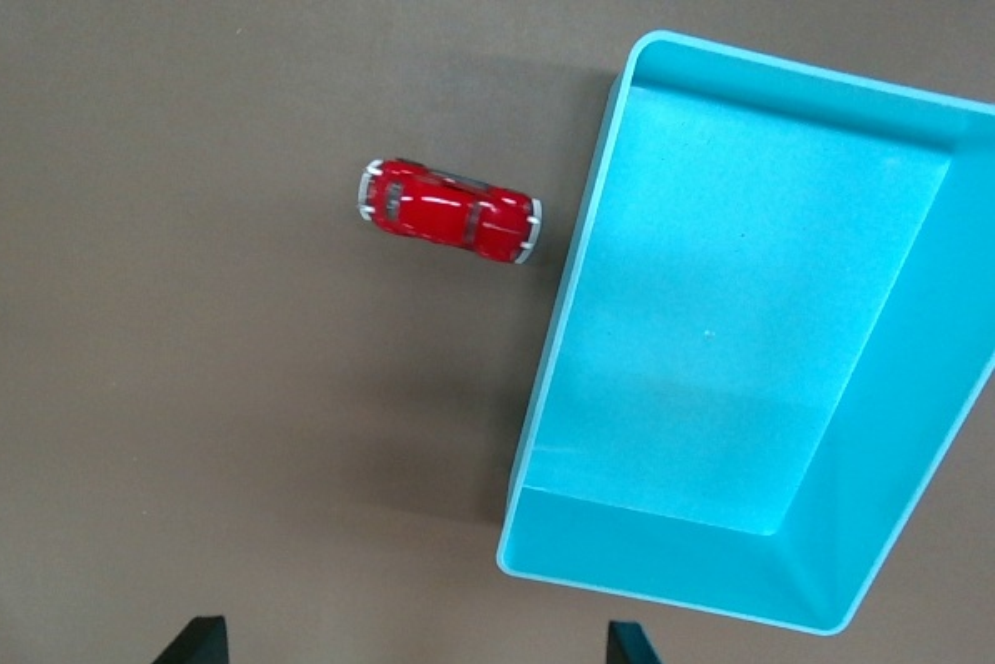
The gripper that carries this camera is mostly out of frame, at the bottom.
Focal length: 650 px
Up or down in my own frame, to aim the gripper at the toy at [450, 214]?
up
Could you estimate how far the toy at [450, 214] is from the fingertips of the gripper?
approx. 29.6 cm
